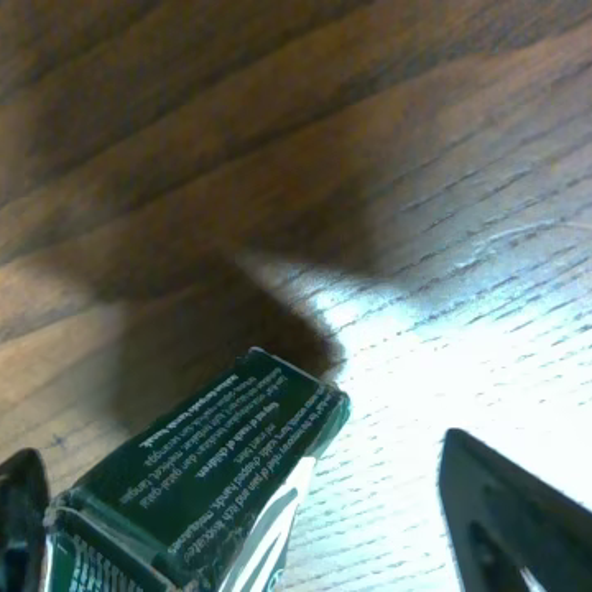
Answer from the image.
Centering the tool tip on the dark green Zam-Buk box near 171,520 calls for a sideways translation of 0.8 centimeters left.
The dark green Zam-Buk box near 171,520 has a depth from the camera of 7.6 centimeters.
